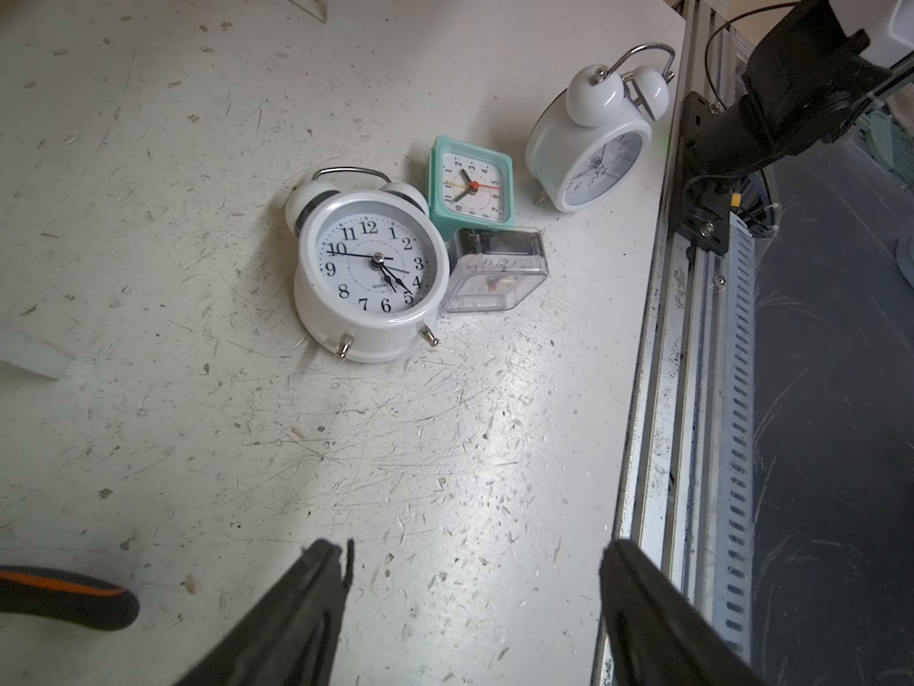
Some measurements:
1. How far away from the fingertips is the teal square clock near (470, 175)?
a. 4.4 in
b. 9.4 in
b
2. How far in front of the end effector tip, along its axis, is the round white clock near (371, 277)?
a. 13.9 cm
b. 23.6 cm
a
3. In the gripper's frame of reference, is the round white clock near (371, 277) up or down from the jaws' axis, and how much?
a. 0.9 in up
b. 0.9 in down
a
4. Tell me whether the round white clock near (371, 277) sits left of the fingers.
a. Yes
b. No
a
